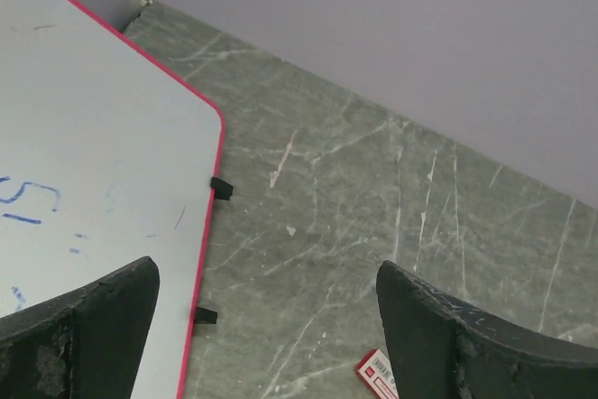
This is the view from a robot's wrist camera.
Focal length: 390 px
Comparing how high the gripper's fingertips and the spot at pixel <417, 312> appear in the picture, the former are higher.
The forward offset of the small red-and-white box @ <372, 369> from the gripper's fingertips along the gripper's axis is 6.9 cm.
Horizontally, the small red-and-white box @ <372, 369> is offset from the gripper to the right.
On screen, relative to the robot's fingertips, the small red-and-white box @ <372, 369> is lower.
